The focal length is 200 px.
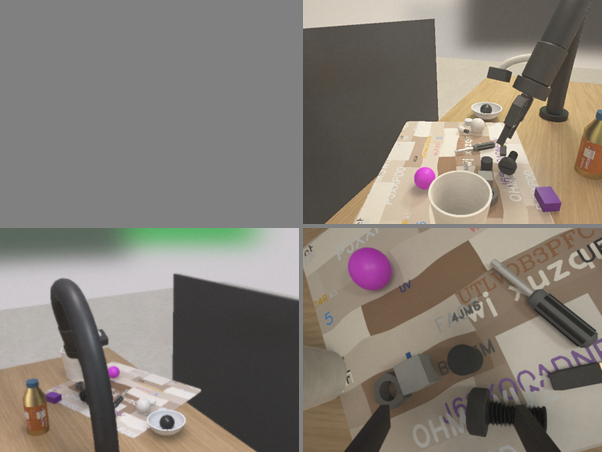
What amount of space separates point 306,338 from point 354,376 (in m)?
0.09

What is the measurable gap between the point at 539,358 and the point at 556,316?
0.04 meters

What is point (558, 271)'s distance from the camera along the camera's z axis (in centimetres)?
17.8

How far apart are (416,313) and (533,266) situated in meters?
0.12

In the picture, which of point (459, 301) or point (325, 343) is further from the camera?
point (325, 343)

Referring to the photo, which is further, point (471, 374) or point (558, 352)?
point (471, 374)

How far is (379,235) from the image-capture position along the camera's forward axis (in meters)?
0.24

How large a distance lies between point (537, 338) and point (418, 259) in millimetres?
147

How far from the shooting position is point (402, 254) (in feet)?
0.75

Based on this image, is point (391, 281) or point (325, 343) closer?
point (391, 281)

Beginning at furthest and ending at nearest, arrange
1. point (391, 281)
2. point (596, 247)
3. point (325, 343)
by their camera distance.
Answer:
point (325, 343) → point (391, 281) → point (596, 247)

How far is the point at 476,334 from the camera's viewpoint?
0.20 metres

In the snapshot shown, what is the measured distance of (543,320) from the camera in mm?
178

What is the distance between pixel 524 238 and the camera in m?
0.19

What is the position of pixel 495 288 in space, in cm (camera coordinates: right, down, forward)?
(4.0, -4.9, 19.4)

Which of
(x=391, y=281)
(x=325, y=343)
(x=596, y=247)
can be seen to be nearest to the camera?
(x=596, y=247)

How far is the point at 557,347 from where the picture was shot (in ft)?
0.57

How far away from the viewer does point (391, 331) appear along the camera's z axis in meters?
0.23

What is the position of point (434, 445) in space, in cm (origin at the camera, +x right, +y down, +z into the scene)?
(-1.7, 10.3, 19.9)

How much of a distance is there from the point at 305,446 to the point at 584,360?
1.051 feet

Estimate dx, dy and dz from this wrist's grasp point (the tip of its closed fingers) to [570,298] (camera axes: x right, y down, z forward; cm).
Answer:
(10.0, -7.8, 6.0)

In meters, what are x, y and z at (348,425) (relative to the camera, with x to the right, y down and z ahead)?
(-0.120, 0.099, 0.234)

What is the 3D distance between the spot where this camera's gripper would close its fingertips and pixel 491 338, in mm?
96

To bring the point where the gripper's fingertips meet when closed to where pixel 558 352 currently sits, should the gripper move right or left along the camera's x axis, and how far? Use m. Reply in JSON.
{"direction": "right", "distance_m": 0.089}

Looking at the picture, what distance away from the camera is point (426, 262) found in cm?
22.0

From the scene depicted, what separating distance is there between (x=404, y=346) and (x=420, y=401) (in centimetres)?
6.0
